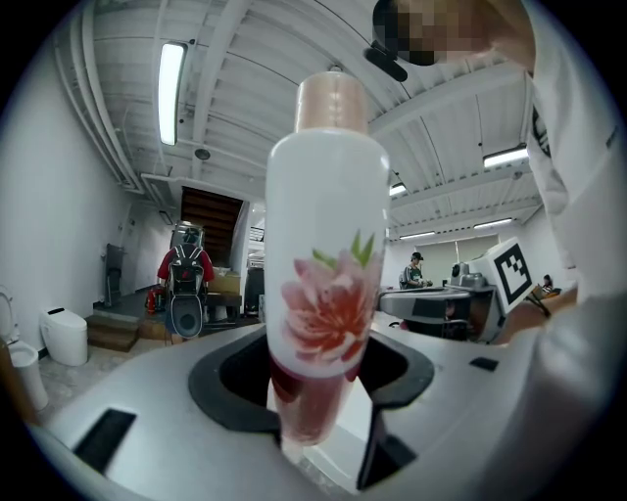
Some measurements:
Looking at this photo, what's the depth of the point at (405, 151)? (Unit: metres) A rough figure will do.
1.68 metres
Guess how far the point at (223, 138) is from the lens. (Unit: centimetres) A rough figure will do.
158 centimetres
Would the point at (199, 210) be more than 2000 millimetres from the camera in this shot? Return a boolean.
true
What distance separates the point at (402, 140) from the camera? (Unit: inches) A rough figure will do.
60 inches
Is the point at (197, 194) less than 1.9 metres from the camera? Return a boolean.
false
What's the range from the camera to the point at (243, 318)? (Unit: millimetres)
2637 millimetres
